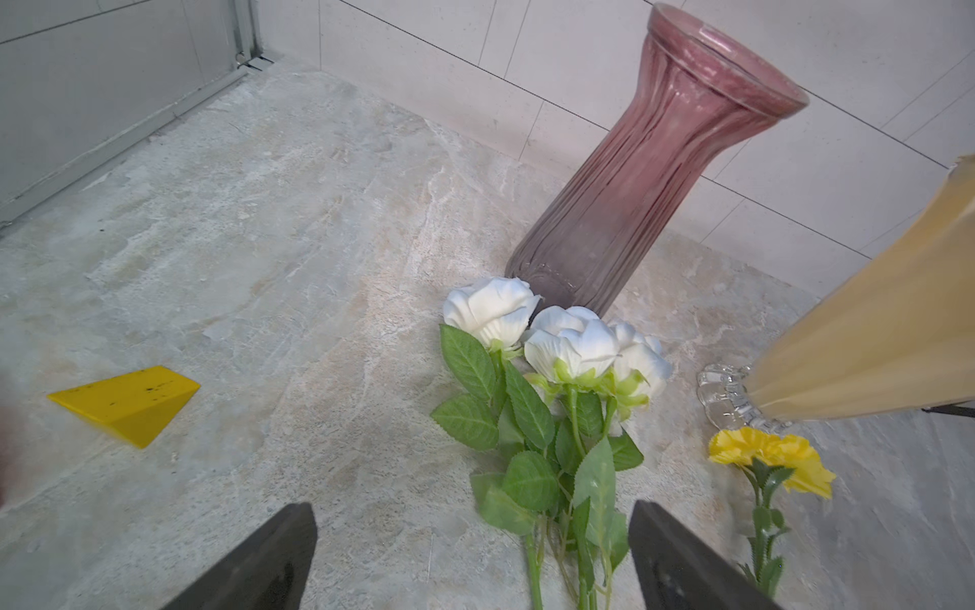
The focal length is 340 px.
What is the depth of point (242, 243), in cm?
27.4
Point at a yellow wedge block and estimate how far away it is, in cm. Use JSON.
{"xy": [130, 403], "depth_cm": 17.2}
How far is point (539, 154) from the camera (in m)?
0.497
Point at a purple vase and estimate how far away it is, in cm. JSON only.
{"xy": [712, 94], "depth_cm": 18.4}
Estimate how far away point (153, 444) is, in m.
0.188
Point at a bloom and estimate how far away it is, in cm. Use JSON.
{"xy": [489, 308], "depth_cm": 25.0}
